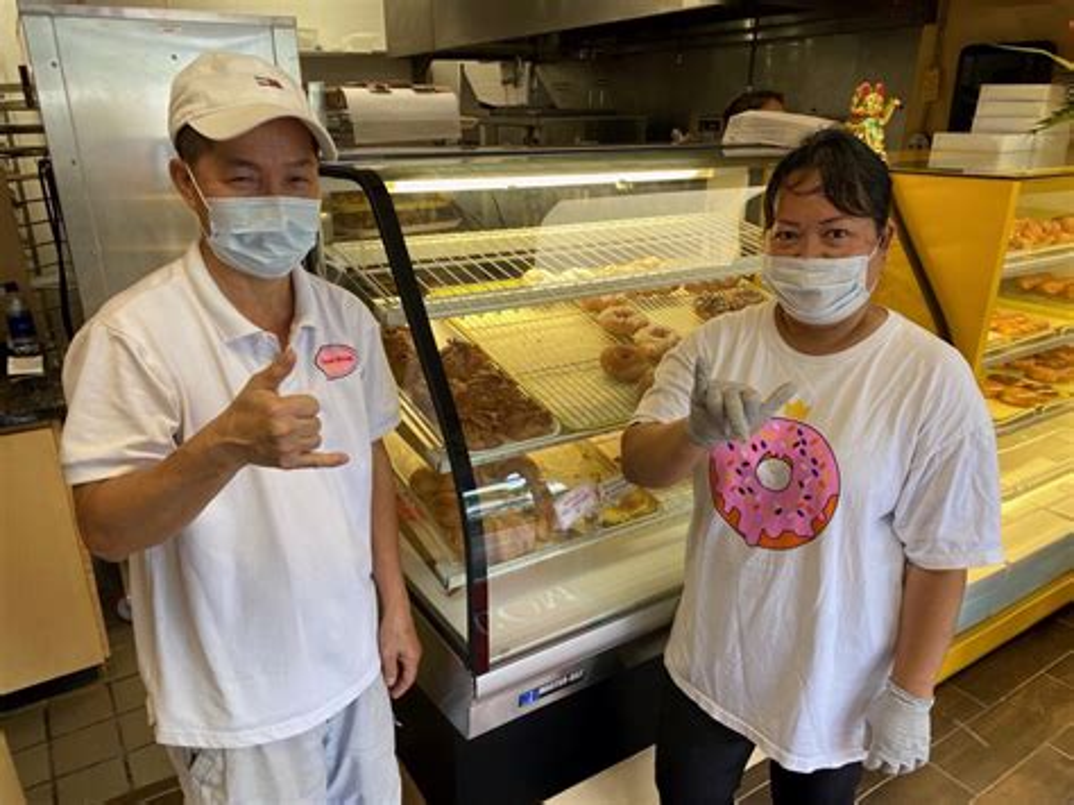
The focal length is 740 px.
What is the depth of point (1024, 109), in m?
2.614
